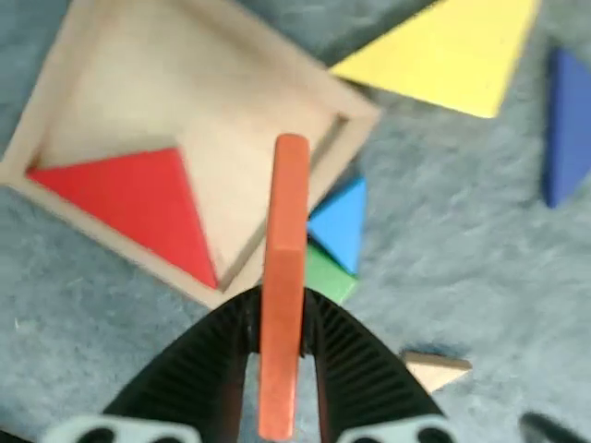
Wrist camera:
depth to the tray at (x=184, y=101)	0.18 meters
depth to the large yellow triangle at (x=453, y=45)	0.16 meters
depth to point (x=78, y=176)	0.18 meters
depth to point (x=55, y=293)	0.21 meters
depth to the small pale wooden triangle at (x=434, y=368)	0.21 meters
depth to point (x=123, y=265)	0.20 meters
